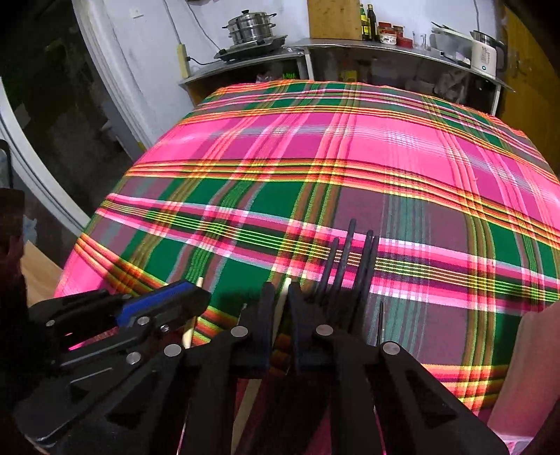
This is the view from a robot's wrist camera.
I'm trying to figure out if the point at (158, 167) or the point at (239, 105) is closer to the camera. Which?
Answer:
the point at (158, 167)
How far does the point at (413, 313) lie from the point of view of this shot?
Answer:
10.0 centimeters
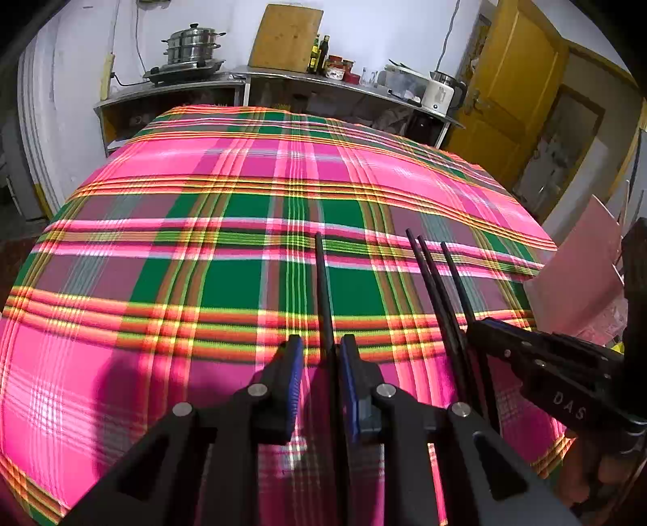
I'm trying to figure out if the point at (186, 293) or the point at (287, 188) is closer to the camera. Which?
Answer:
the point at (186, 293)
How far does the point at (171, 143) lie from the point of view of this shot?
Answer:
24.7 centimeters
